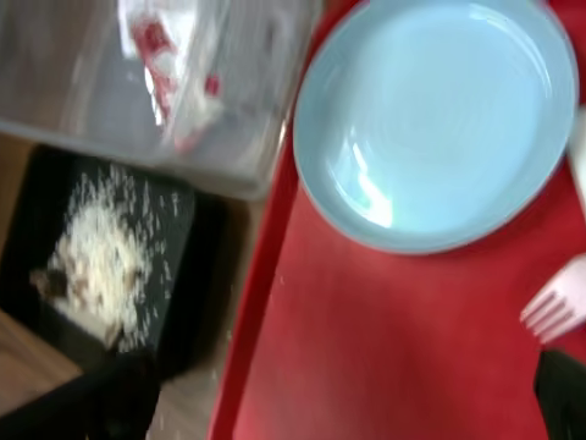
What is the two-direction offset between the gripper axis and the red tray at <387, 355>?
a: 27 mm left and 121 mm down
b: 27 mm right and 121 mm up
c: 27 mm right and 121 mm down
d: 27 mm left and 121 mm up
c

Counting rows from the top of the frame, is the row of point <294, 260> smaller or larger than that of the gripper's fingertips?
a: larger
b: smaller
b

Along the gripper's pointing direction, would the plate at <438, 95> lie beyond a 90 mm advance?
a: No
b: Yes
b

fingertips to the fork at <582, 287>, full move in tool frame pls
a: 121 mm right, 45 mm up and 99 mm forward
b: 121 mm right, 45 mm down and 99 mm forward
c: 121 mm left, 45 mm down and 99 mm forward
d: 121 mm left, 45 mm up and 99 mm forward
b

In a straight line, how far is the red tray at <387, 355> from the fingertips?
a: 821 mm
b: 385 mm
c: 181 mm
c

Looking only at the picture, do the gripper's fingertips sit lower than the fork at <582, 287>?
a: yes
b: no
a

